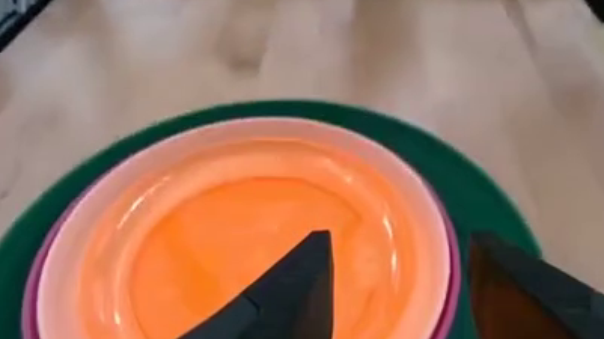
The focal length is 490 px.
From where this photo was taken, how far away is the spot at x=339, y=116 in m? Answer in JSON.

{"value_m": 0.305}

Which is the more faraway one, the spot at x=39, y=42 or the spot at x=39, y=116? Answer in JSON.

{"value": "spot at x=39, y=42"}

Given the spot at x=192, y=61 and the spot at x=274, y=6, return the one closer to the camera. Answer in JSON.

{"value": "spot at x=192, y=61"}

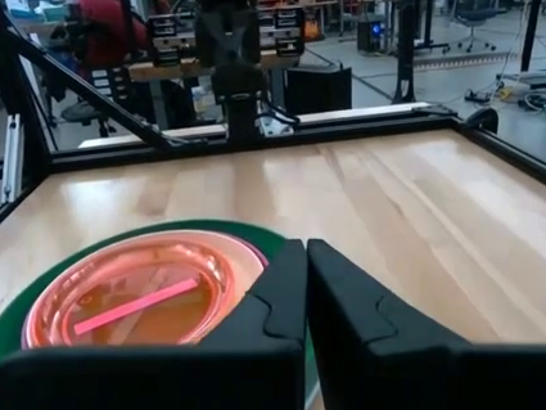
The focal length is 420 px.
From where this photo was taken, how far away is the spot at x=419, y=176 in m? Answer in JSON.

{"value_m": 0.582}

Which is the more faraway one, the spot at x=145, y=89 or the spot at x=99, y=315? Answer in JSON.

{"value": "spot at x=145, y=89"}

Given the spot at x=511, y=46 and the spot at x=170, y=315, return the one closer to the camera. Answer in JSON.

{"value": "spot at x=170, y=315"}

